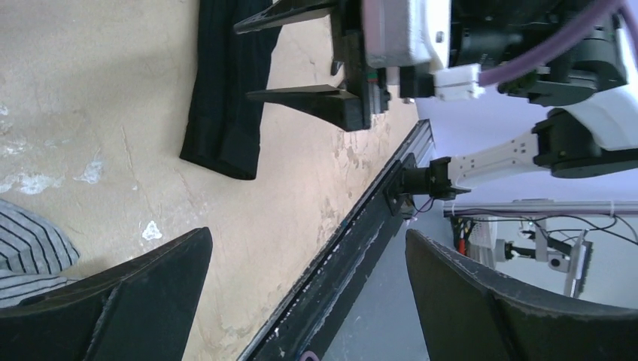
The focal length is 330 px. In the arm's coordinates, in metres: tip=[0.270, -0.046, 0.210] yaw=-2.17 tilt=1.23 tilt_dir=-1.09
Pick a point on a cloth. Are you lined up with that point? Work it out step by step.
Cloth: at (220, 147)
Going straight down, the gripper lands at: (119, 231)
Error right in the image ≈ 0.074 m
Error up in the image ≈ 0.083 m
Image right, in the arm's axes = (cos(yaw), sin(yaw)) = (cos(-2.17), sin(-2.17)) = (-0.564, -0.826)
Image up, in the arm's axes = (-sin(yaw), cos(yaw)) = (0.826, -0.564)
Move = error right × image right + error up × image up = 0.074 × (-0.564, -0.826) + 0.083 × (0.826, -0.564) = (0.027, -0.108) m
New position = tip + move = (0.270, -0.046) + (0.027, -0.108) = (0.297, -0.154) m
Distance to move = √(0.027² + (-0.108)²) = 0.111 m
Lined up (within 0.02 m)? 0.111 ≥ 0.02, so no
